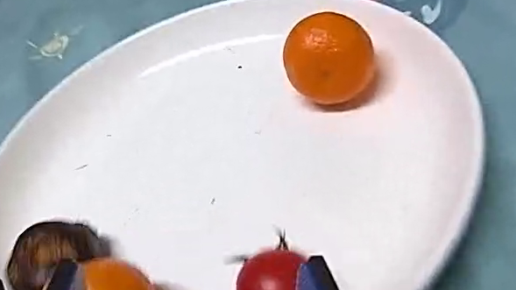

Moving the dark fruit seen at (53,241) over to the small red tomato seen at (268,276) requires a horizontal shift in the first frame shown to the right.
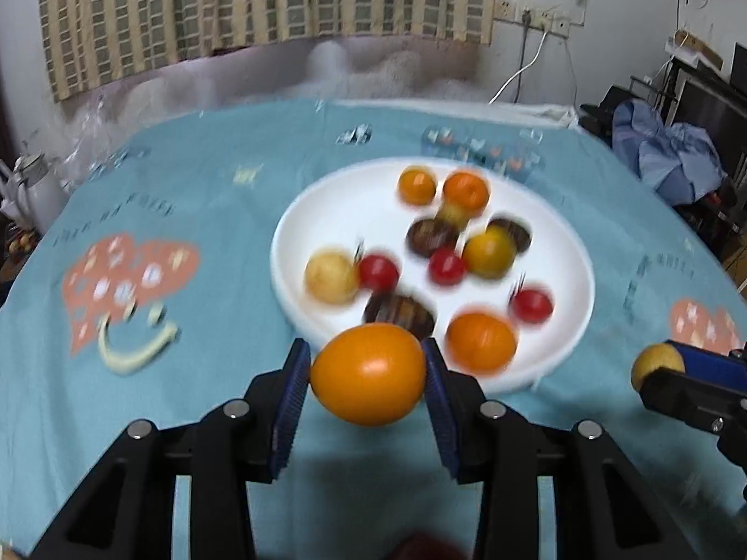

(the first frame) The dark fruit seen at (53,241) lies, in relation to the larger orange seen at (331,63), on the left side of it in the image.
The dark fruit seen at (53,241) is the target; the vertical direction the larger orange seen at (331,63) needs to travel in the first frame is down.
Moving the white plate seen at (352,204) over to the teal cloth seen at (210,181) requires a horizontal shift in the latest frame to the left.
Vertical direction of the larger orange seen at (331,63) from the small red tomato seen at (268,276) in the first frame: up
